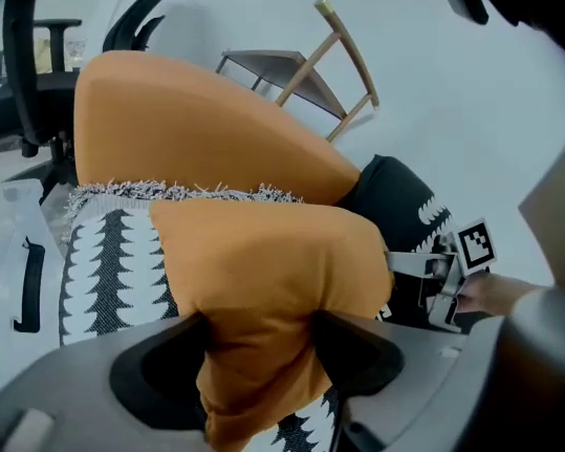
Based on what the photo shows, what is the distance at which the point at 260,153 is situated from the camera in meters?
0.212

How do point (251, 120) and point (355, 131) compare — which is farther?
point (355, 131)

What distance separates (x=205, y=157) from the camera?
0.176 m

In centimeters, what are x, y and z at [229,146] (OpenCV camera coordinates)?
(-6.4, -10.1, 18.1)

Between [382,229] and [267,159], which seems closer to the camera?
[267,159]

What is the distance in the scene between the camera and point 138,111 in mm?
99

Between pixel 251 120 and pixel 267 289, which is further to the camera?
pixel 251 120

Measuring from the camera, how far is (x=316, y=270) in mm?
93

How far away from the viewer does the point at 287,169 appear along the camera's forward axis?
0.260 m

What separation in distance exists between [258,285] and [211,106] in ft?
0.597

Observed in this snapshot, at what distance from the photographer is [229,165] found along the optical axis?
0.201m

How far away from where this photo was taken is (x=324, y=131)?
0.597 metres

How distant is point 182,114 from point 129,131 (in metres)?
0.058

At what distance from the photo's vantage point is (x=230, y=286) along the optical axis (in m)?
0.073

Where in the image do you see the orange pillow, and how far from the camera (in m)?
(266, 275), 0.080 m

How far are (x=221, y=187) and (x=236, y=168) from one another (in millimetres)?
35

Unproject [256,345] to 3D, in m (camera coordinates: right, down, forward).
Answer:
(-0.012, 0.060, 0.067)

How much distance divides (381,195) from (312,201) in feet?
0.640
